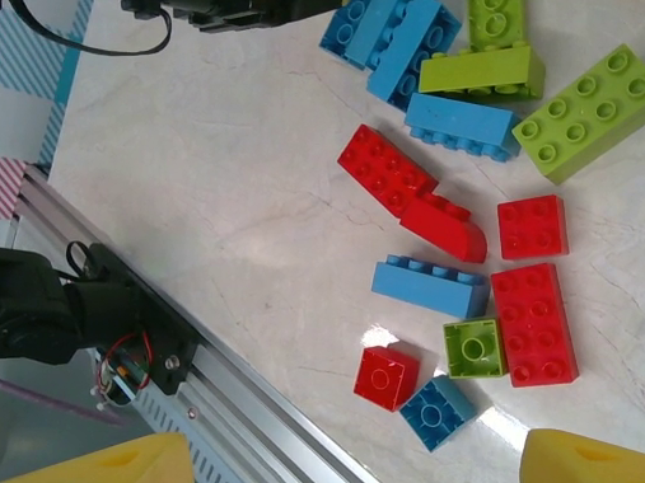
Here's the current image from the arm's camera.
(1) Reading the picture as a north-up map, is the lime green brick at (620,95) further north than the light blue brick at (424,285)?
a: no b: yes
Solution: b
(2) If my eyes are on the light blue brick at (424,285) and I'm where the camera is, should I glance left or right to spot the red studded plastic brick at (540,356)?
a: left b: right
Solution: b
(3) Would the light blue brick at (424,285) have to move rightward in the image to sit directly above or below the lime green brick at (620,95)?
a: no b: yes
Solution: b
